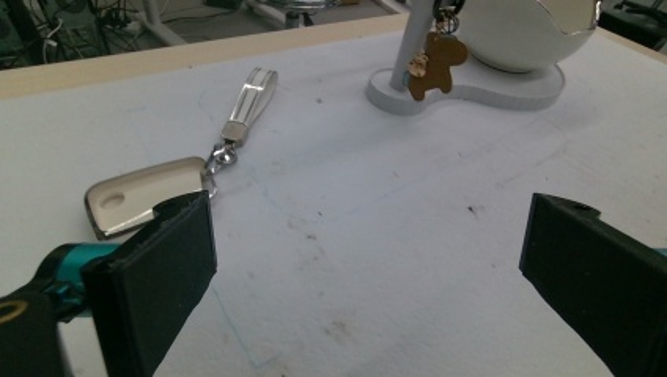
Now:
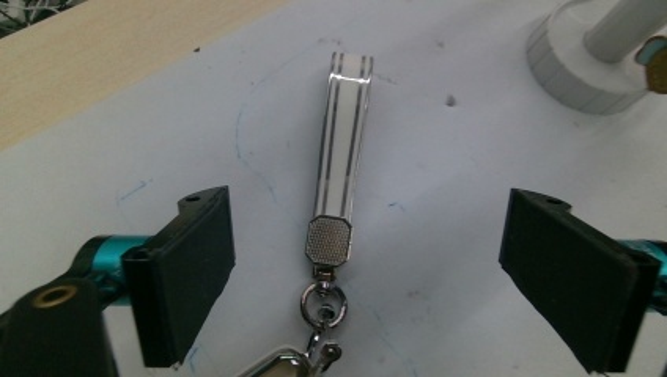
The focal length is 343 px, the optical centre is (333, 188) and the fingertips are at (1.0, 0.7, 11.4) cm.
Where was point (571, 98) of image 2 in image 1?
[382, 104]
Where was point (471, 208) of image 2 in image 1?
[318, 138]
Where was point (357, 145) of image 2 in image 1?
[257, 101]
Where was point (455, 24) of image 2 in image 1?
[330, 75]
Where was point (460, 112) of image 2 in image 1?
[324, 106]
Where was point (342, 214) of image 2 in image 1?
[244, 122]
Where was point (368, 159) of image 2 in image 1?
[267, 115]
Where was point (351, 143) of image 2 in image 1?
[253, 99]
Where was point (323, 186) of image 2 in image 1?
[236, 112]
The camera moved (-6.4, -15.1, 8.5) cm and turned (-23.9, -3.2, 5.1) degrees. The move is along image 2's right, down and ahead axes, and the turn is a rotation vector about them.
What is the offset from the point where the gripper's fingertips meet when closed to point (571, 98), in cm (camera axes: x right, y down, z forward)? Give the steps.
In image 1: (382, 104)
Lens distortion: small
Without the rotation = (382, 104) rotated by (23.9, 3.2, -5.1) degrees = (399, -85)
Shift in y = -85 - 98 = -183 px
Pixels from centre = -85 - 188 = -273 px
Depth = (focal length * move down - pixels from centre * move ahead) / shift = (343 * (-15.1) - (-273) * 8.5) / (-183) = (-5179.3 - (-2320.5)) / (-183) = -2858.8 / (-183) = 15.6 cm
Right of the camera ≈ 11.0 cm
Down from the camera ≈ -4.2 cm
From the fingertips = (right, down, depth) - fingertips = (11.0, -4.2, 15.6) - (1.0, 0.7, 11.4) = (10.0, -4.9, 4.2) cm
If I closed now, would that point be between the fingertips? no
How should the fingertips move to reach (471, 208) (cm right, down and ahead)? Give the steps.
In image 1: (318, 138)
Lens distortion: small
Without the rotation = (318, 138) rotated by (23.9, 3.2, -5.1) degrees = (324, -27)
Shift in y = -27 - 208 = -235 px
Pixels from centre = -27 - 188 = -215 px
Depth = (focal length * move down - pixels from centre * move ahead) / shift = (343 * (-15.1) - (-215) * 8.5) / (-235) = (-5179.3 - (-1827.5)) / (-235) = -3351.8 / (-235) = 14.3 cm
Right of the camera = (x - centre x) * depth / focal length = (471 - 333) * 14.3 / 343 = 5.8 cm
Down from the camera = (y - centre y) * depth / focal length = (208 - 188) * 14.3 / 343 = 0.8 cm
From the fingertips = (right, down, depth) - fingertips = (5.8, 0.8, 14.3) - (1.0, 0.7, 11.4) = (4.8, 0.1, 2.9) cm
If I closed now, would that point be between the fingertips? no
